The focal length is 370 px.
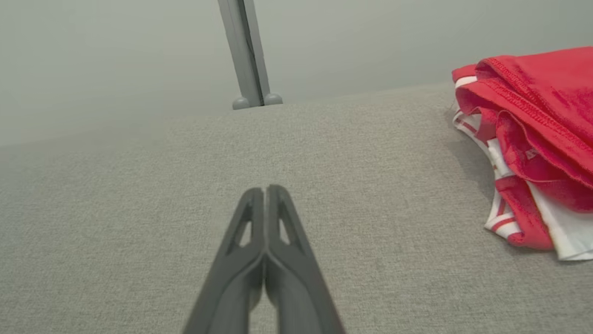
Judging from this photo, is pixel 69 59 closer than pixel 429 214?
No

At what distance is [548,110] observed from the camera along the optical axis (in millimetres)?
255

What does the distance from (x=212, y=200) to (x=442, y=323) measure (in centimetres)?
19.3

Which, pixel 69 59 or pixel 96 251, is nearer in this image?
pixel 96 251

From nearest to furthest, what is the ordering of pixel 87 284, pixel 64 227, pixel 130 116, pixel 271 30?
pixel 87 284, pixel 64 227, pixel 271 30, pixel 130 116

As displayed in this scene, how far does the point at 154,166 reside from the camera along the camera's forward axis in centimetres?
36.6

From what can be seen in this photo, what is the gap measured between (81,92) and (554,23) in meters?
0.979

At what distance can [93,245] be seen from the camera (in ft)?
0.922

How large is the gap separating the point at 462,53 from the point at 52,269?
760 millimetres

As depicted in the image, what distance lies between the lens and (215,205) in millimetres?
304

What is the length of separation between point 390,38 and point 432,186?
510 millimetres

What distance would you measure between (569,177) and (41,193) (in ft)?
1.469

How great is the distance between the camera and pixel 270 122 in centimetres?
43.0

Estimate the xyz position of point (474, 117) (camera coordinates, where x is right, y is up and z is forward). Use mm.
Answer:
(150, 42, 326)

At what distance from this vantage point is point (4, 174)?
0.416 m

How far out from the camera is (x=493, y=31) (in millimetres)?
716

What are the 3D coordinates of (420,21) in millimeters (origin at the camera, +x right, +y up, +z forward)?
(229, 274, 705)

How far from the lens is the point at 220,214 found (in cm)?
29.6

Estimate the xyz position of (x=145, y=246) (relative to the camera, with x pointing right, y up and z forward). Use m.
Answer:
(-0.118, -0.062, 0.273)

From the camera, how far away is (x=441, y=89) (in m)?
0.457

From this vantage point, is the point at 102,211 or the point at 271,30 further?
the point at 271,30

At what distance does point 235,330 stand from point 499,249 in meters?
0.228

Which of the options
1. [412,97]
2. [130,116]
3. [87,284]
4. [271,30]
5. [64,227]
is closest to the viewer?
[87,284]
